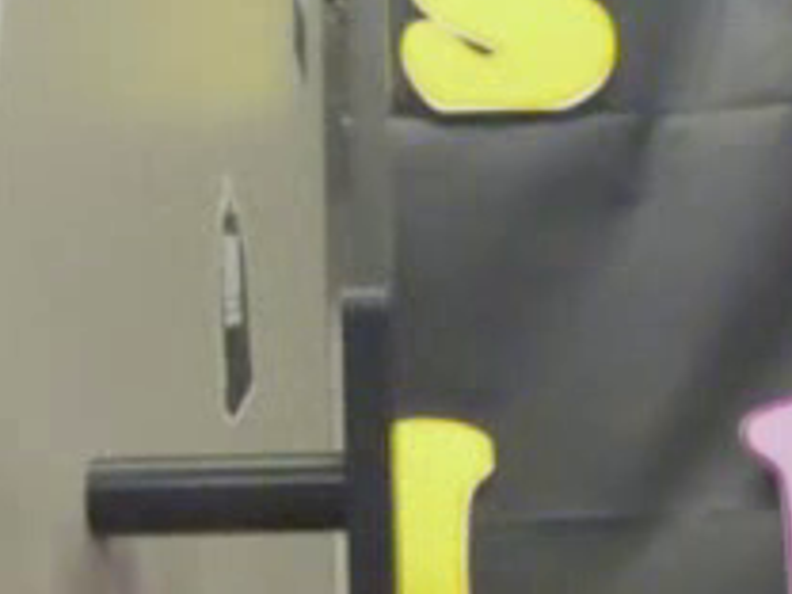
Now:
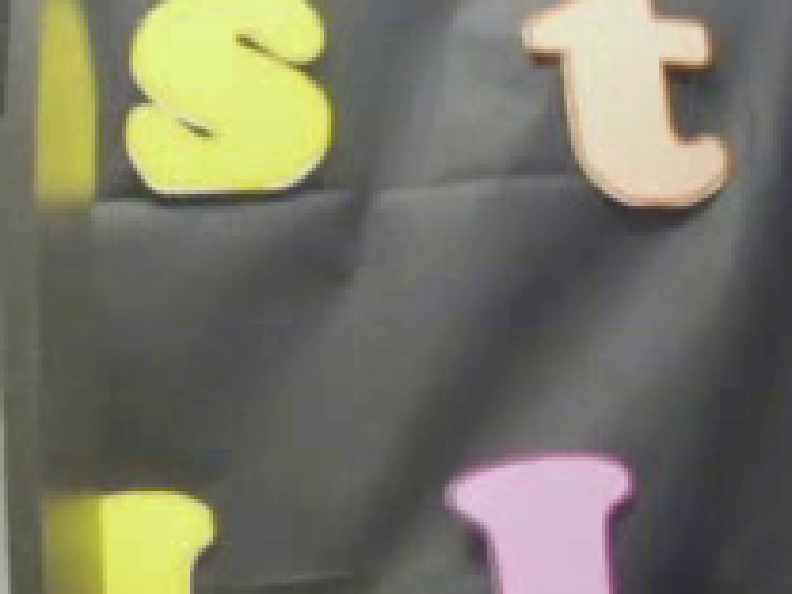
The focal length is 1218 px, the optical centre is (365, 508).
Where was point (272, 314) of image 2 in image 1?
[556, 238]
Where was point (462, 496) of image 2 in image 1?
[756, 434]
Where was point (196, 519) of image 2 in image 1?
[477, 449]
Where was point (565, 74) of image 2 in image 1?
out of view
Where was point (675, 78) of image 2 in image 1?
out of view
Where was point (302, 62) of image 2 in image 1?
out of view
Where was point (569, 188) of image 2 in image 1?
out of view
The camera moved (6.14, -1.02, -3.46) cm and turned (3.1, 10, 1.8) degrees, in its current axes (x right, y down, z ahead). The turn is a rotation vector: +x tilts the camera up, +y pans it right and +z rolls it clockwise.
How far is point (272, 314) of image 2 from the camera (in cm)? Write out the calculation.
Same point in image 1: (556, 238)
Lens distortion: too large to triangulate
Estimated depth ~ 105.4 cm
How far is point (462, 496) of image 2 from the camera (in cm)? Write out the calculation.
Same point in image 1: (756, 434)
Lens distortion: too large to triangulate
Estimated depth ~ 101.7 cm
